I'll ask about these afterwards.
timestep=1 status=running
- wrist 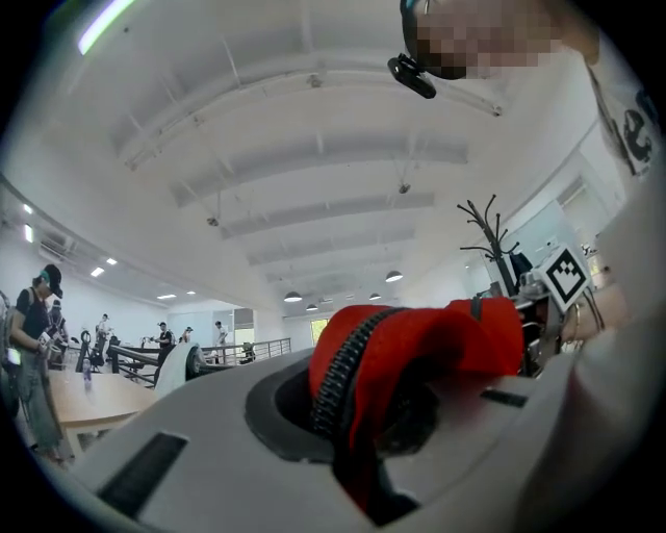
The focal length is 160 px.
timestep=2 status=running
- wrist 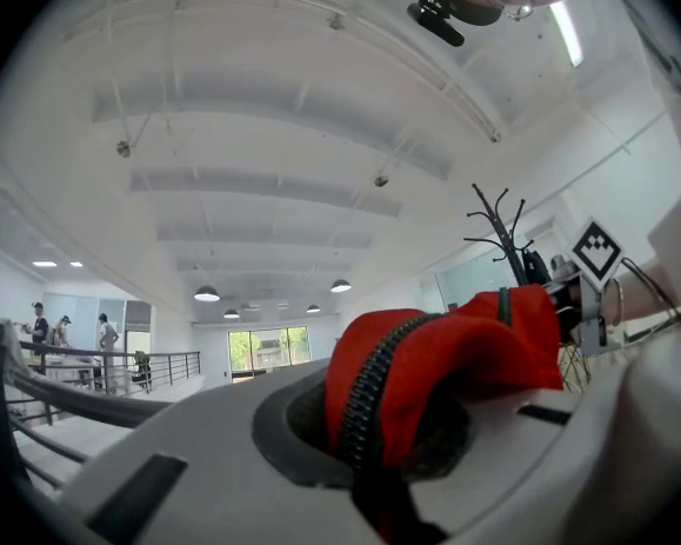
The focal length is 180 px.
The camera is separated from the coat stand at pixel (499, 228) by 2.2 ft.
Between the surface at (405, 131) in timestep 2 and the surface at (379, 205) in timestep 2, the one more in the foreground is the surface at (405, 131) in timestep 2.
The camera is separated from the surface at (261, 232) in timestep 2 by 13.7 ft.
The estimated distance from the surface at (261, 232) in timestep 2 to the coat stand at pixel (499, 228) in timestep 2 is 14.9 ft.
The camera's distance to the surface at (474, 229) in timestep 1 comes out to 9.2 ft.
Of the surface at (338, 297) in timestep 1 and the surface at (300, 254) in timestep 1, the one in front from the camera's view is the surface at (300, 254) in timestep 1.
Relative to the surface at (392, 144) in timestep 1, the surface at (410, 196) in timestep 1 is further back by 4.4 ft.
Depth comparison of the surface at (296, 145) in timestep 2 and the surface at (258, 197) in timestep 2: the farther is the surface at (258, 197) in timestep 2.
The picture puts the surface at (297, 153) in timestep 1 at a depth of 7.0 ft.
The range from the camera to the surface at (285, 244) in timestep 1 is 15.3 ft.
